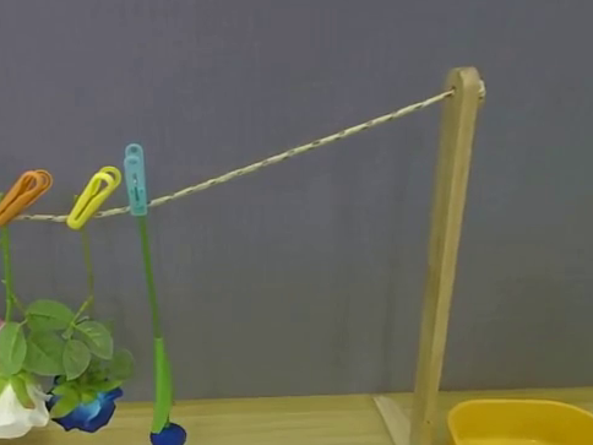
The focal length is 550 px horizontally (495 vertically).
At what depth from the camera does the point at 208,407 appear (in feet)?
2.20

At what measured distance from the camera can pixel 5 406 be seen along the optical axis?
0.42 metres

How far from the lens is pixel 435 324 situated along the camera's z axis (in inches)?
20.00

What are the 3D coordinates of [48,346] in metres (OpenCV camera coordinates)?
(-0.216, 0.120, 0.447)

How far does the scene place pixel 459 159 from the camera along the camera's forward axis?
433 millimetres

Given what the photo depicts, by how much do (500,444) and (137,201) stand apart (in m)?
0.47

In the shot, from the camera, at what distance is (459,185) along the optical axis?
0.44m

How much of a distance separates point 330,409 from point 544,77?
1.474 feet

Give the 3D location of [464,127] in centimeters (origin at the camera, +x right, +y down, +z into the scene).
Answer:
(10.9, -6.8, 42.1)

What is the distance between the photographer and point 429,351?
0.53 meters

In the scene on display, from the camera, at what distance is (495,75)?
21.75 inches

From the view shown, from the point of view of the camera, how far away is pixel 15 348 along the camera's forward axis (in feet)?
1.34

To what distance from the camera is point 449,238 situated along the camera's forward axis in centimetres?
46.6

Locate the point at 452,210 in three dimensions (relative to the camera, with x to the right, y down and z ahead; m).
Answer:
(0.113, -0.007, 0.453)
